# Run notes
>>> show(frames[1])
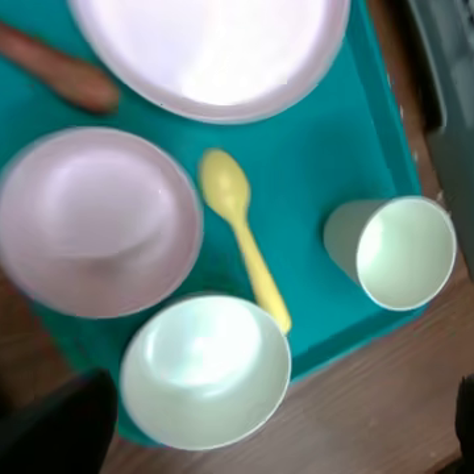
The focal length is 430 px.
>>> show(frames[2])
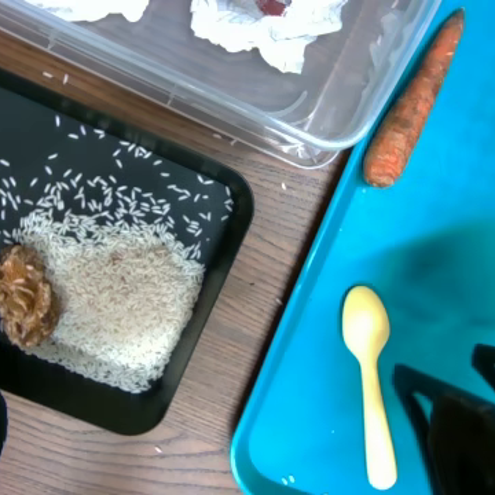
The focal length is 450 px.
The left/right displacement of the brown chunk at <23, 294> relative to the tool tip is 128 millimeters left.
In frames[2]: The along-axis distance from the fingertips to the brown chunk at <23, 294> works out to 179 millimeters.
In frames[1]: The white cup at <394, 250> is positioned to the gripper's right.
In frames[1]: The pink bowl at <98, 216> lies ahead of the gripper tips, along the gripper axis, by 204 millimeters.
